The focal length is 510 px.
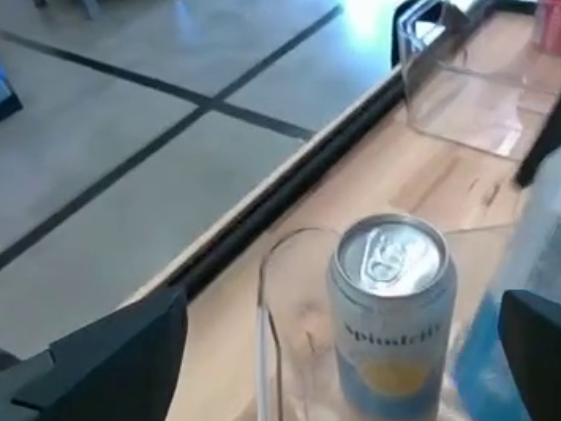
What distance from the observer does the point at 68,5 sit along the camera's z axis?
3831mm

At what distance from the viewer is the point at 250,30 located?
10.027ft

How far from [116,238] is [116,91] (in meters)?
1.168

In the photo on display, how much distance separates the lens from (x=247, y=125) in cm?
231.8

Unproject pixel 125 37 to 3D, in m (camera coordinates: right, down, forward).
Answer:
(-0.968, -1.083, 3.263)

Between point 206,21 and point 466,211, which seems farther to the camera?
point 206,21

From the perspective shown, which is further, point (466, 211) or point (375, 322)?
point (466, 211)

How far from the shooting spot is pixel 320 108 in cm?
234.5

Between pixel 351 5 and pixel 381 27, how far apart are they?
1.221 feet

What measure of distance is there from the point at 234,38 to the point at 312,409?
2928mm

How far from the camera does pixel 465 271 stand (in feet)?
1.277

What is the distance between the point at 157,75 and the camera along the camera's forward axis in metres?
2.815

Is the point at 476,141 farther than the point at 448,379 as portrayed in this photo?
Yes

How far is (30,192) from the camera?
7.192 feet

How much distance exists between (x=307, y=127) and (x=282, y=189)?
1.802 metres

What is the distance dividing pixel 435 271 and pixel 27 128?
274.8 cm

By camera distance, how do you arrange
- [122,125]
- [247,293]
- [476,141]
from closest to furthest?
[247,293], [476,141], [122,125]

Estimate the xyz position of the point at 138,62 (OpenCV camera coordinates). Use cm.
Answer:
(-80.9, -84.1, 296.6)

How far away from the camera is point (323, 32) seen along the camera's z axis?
290.3cm

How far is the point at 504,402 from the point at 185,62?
2903 mm

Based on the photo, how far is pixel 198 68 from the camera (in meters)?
2.808

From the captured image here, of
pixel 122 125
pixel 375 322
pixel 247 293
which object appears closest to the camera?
pixel 375 322

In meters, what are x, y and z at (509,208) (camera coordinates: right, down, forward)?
(0.197, -0.002, 0.432)
